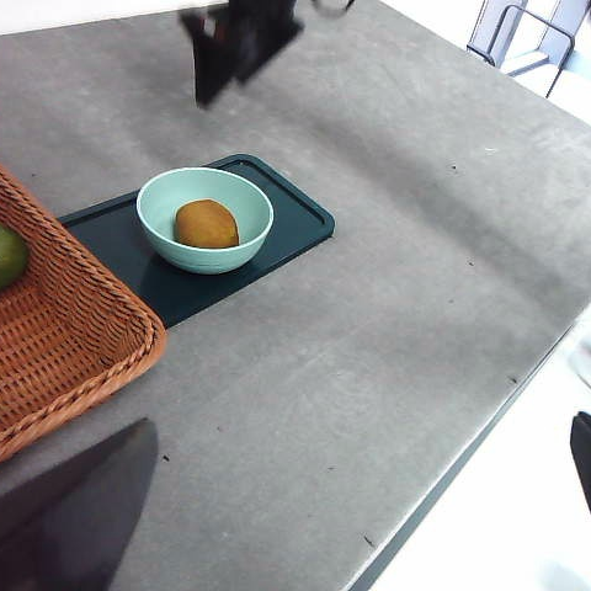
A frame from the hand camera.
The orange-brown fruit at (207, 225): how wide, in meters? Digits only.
0.055

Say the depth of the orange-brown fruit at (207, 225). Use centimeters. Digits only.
51.6

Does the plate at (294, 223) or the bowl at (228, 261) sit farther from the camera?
plate

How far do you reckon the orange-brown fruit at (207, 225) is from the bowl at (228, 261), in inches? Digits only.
1.7

